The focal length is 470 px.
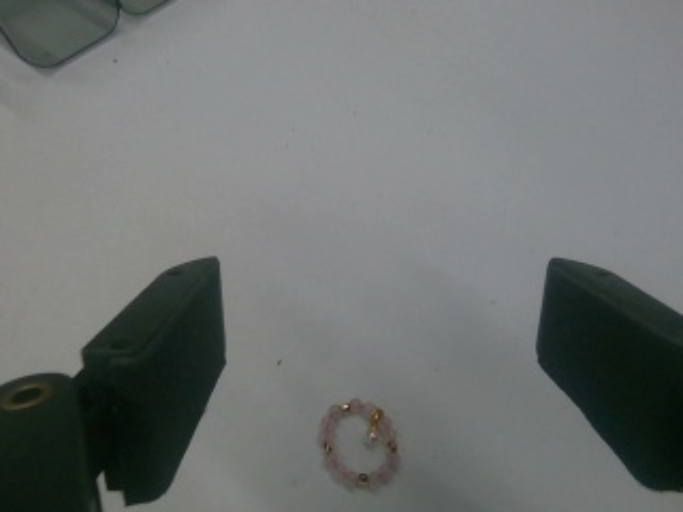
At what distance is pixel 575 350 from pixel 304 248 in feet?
0.41

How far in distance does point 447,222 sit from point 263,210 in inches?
3.17

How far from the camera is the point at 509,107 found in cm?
24.3

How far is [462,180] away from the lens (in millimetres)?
217

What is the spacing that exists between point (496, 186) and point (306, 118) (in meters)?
0.10

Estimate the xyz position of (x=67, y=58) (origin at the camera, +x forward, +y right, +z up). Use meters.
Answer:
(0.250, -0.151, 0.109)

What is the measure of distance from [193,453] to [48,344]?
0.231 feet

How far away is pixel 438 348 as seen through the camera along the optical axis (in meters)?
0.17

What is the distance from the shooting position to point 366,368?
169 mm

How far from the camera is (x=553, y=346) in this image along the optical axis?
0.308 feet

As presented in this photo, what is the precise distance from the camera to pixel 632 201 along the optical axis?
213mm

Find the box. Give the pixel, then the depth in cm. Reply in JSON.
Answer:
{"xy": [50, 26], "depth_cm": 23.7}

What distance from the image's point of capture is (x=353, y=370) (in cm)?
16.8

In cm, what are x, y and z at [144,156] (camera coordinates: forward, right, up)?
(21.8, -9.4, 4.7)

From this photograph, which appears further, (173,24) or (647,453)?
(173,24)

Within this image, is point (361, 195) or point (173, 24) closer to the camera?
point (361, 195)

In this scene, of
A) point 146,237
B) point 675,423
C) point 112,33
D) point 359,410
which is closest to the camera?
point 675,423

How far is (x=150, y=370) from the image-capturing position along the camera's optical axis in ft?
0.22
